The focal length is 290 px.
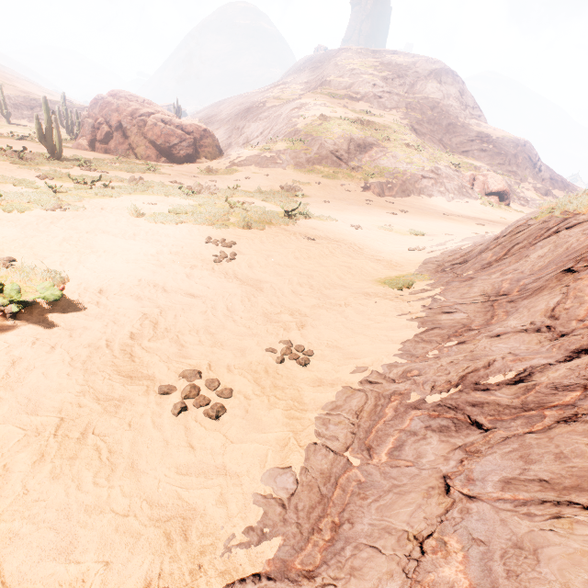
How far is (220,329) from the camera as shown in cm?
410

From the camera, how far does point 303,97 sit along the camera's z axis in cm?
4247

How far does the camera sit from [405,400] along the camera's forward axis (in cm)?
253

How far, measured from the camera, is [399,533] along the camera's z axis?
1.51m

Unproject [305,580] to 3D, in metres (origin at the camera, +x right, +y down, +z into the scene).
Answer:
(0.06, 1.41, 1.45)

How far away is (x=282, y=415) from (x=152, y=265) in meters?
4.37

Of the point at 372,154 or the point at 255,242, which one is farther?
the point at 372,154

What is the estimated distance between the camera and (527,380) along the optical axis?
7.27ft

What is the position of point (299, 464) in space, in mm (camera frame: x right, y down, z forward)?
(38, 1269, 2189)

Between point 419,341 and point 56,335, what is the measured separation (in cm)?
432

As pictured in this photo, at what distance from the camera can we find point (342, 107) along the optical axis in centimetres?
3944

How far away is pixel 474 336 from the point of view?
125 inches

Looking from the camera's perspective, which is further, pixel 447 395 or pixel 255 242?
pixel 255 242

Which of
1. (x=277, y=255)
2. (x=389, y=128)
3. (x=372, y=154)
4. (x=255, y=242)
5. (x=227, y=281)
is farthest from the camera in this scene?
(x=389, y=128)

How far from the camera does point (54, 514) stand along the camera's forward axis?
1.89 m

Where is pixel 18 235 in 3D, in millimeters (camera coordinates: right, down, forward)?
(-5700, -1208, 6090)

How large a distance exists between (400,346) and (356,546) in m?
2.27

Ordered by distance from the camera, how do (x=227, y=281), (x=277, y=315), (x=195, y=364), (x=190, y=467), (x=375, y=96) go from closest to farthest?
(x=190, y=467) → (x=195, y=364) → (x=277, y=315) → (x=227, y=281) → (x=375, y=96)

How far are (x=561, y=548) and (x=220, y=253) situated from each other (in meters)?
6.70

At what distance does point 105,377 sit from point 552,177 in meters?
71.7

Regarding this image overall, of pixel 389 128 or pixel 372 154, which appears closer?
pixel 372 154

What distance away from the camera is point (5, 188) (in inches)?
369

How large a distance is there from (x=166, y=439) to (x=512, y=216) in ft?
111
